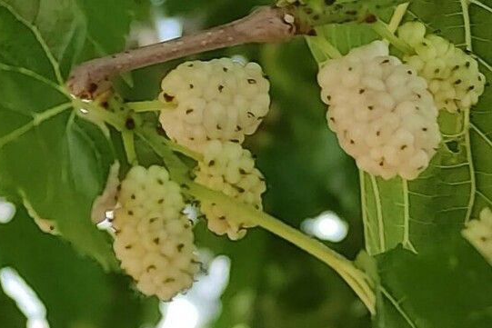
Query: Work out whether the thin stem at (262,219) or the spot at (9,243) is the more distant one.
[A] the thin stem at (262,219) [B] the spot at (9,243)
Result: [B] the spot at (9,243)
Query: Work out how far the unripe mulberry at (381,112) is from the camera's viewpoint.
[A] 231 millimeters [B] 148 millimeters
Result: [A] 231 millimeters
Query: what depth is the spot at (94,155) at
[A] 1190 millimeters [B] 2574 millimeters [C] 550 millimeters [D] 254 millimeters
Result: [D] 254 millimeters
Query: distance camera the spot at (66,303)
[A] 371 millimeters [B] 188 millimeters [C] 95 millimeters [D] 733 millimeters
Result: [A] 371 millimeters
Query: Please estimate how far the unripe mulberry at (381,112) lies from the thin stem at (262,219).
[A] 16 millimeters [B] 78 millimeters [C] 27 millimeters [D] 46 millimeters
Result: [C] 27 millimeters
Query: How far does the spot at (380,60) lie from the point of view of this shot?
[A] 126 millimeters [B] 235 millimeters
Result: [B] 235 millimeters
